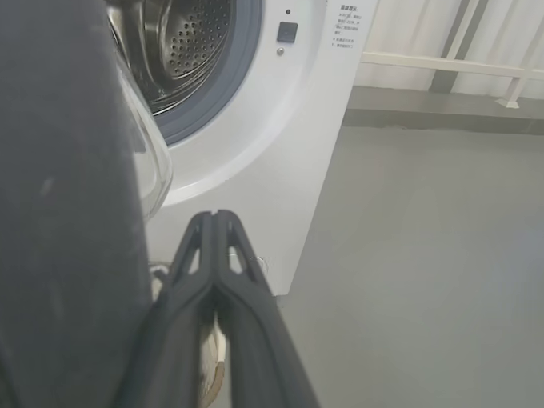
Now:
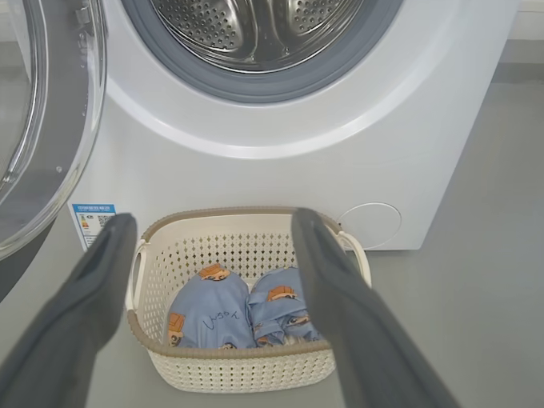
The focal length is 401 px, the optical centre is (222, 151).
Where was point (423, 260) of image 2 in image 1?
[296, 304]
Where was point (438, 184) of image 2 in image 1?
[298, 234]
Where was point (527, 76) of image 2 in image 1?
[391, 122]
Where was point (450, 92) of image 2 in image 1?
[300, 148]
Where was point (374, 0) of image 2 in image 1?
[224, 59]
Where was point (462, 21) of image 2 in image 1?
[306, 83]
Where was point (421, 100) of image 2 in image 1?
[274, 155]
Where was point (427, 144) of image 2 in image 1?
[284, 196]
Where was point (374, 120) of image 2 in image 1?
[232, 174]
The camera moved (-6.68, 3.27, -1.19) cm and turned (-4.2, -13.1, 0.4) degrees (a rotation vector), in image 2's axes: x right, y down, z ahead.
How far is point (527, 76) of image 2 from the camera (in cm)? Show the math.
Same point in image 1: (391, 122)
Lens distortion: too large to triangulate
Estimated depth ≈ 123.4 cm
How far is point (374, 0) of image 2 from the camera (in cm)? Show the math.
Same point in image 1: (224, 59)
Lens distortion: small
With the camera's turn undone = (224, 59) rotated by (4.2, 13.1, -0.4) degrees = (318, 24)
Shift in x = 318 - 374 = -56 px
Pixels from centre = 318 - 222 = 96 px
Depth = (focal length * move right - pixels from centre * move ahead) / shift = (401 * (-6.68) - 96 * (-1.19)) / (-56) = (-2678.68 - (-114.24)) / (-56) = -2564.44 / (-56) = 45.8 cm
